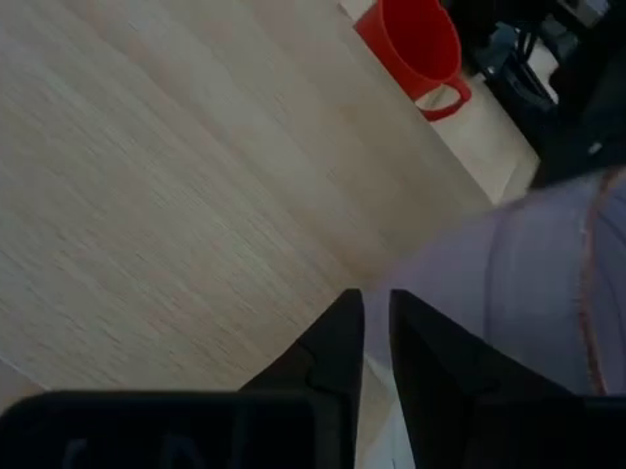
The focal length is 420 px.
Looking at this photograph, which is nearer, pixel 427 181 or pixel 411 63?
pixel 427 181

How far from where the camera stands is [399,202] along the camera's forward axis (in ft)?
0.683

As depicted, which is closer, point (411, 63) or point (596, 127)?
point (596, 127)

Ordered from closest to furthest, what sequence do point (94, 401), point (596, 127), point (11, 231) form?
point (94, 401) → point (11, 231) → point (596, 127)

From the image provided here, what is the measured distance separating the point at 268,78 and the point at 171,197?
0.070 meters

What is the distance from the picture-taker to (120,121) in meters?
0.152

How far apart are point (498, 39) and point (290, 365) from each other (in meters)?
0.524

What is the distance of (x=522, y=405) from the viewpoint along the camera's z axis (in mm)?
43

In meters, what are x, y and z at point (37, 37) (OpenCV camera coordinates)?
(-0.090, -0.065, 0.144)

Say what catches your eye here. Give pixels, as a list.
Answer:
- cup (571, 293)

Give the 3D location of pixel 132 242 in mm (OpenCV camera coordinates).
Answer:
(-60, 3, 145)

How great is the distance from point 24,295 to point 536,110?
0.546 meters

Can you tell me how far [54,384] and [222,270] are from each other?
61 mm

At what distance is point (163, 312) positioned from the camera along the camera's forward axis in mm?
145

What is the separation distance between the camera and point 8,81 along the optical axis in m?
0.137

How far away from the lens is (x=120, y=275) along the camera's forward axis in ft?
0.464

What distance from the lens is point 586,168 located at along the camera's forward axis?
155mm

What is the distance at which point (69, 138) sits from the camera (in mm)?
143
